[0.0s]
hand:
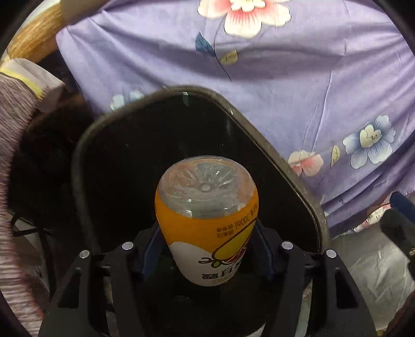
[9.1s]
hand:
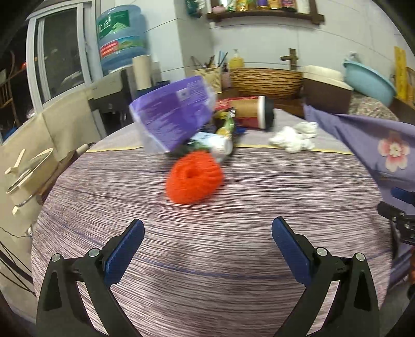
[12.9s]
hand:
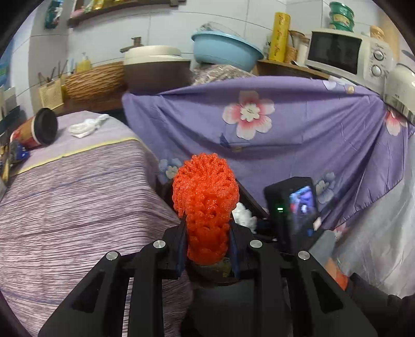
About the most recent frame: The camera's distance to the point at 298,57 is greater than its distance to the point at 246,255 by 52.1 centimeters.
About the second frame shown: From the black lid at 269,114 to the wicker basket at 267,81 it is 35.9 centimeters.
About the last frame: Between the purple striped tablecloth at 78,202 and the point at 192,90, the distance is 44.7 centimeters.
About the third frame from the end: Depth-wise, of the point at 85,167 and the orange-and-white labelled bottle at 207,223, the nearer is the orange-and-white labelled bottle at 207,223.
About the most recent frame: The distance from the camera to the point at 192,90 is 45.6 centimeters.
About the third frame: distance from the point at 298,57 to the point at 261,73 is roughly 30.5 centimeters
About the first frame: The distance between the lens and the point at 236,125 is 18.0 centimeters.
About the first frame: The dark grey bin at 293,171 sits 14.7 centimeters from the camera.
